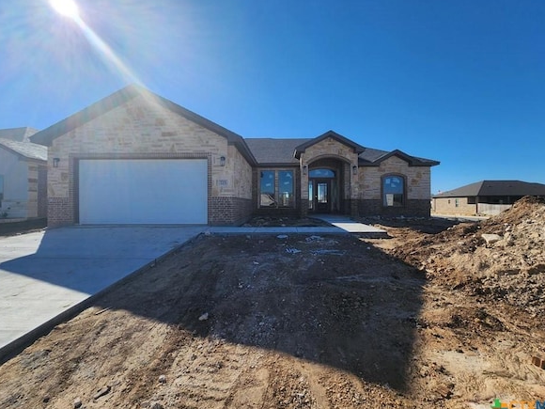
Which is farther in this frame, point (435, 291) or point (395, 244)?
point (395, 244)

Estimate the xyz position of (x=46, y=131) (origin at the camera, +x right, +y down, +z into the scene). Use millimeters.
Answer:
(-9170, -2980, 10369)

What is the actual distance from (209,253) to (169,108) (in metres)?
7.22

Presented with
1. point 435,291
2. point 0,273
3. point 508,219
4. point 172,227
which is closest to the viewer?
point 435,291

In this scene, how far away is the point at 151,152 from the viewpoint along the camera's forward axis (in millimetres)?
10492

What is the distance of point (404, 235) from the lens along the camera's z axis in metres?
8.75

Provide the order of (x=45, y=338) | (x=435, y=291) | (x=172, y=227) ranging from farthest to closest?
1. (x=172, y=227)
2. (x=435, y=291)
3. (x=45, y=338)

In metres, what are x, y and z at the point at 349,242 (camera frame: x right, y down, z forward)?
(2.29, 1.12, 7.54)

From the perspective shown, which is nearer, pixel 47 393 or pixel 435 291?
pixel 47 393

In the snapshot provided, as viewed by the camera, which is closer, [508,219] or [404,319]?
[404,319]

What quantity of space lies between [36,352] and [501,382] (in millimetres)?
4235

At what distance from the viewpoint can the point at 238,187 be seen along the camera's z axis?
1171cm

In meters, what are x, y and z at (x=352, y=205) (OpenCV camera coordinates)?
(4.89, 0.05, 15.34)

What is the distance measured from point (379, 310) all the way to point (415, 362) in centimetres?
96

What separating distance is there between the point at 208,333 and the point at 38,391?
1.41m

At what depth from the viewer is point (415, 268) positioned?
507cm

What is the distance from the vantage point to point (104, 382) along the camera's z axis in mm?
2166

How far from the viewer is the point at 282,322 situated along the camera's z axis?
303 cm

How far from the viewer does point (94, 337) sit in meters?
2.80

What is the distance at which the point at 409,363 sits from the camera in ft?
7.63

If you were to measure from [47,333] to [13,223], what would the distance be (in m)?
16.0

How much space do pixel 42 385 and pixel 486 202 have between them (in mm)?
42393

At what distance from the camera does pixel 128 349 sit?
2612 mm
